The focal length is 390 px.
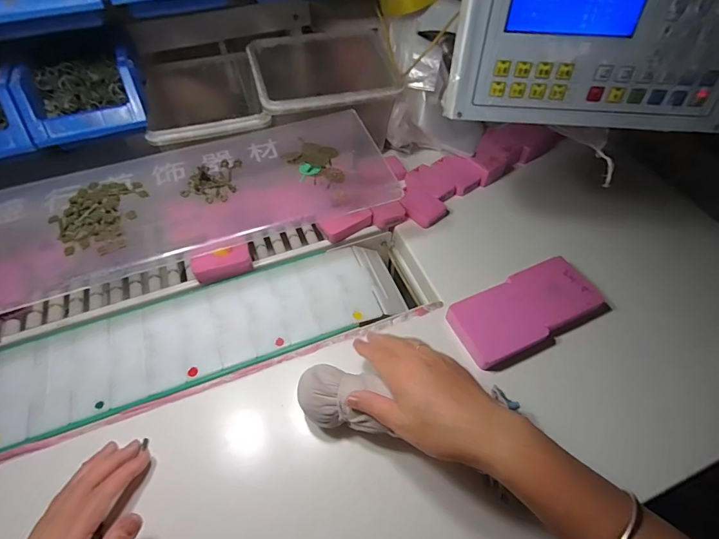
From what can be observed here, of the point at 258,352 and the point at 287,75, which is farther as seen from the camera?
the point at 287,75

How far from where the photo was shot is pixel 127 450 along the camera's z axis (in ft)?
1.209

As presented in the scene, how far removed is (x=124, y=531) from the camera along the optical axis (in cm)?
31.1

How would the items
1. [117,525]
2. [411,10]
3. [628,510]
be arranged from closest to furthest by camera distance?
[628,510], [117,525], [411,10]

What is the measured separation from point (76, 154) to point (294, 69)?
0.388 meters

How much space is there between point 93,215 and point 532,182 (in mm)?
608

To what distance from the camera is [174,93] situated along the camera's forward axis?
615 mm

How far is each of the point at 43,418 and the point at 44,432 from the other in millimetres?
15

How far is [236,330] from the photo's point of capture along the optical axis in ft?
1.470

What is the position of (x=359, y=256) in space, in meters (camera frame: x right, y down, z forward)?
(0.000, -0.018, 0.525)

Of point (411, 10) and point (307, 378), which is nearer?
point (307, 378)

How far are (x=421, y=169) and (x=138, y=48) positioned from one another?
438 millimetres

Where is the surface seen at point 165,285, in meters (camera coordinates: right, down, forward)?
(-0.254, 0.021, 0.510)

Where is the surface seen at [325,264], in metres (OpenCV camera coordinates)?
(-0.045, -0.007, 0.508)

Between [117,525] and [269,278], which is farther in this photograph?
[269,278]

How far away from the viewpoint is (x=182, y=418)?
697 mm

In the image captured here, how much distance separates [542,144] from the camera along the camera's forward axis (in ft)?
2.131

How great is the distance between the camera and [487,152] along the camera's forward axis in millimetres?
611

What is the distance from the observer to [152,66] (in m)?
0.570

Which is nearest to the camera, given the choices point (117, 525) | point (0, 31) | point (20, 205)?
point (117, 525)

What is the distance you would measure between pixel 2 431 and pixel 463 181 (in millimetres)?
627

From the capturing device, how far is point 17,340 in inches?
17.98

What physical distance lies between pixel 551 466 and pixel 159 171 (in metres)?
0.496
